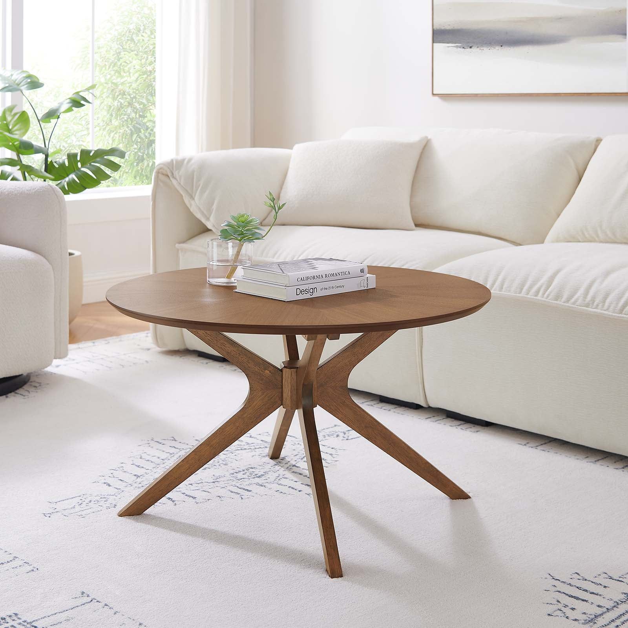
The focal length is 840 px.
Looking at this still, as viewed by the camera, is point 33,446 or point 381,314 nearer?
point 381,314

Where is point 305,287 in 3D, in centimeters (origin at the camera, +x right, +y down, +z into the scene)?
(-2, -5, 167)

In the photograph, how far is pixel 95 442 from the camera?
2.25 metres

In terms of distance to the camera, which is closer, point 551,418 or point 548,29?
point 551,418

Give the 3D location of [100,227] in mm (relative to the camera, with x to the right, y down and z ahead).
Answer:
(-1073, -433, 4219)

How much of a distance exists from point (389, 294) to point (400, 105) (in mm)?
2346

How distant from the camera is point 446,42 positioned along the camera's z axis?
11.8 ft

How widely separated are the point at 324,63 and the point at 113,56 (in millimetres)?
1082

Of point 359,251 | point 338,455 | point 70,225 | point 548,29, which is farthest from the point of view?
point 70,225

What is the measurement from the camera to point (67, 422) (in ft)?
7.91

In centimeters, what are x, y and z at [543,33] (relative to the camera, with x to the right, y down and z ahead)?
(89, -109, 328)

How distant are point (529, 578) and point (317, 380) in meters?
0.57

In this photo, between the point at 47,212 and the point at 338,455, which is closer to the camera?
the point at 338,455

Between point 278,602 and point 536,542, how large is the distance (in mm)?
557

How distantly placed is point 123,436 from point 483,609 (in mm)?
1215

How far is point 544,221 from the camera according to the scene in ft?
9.29

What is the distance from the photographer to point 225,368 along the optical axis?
3041 millimetres

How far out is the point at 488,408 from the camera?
92.0 inches

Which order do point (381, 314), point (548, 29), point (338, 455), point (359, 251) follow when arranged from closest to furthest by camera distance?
point (381, 314) < point (338, 455) < point (359, 251) < point (548, 29)

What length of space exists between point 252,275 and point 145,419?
0.91 metres

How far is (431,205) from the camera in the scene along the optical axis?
3088 millimetres

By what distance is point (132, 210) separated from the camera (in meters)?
4.32

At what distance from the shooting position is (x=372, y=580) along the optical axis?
5.00ft
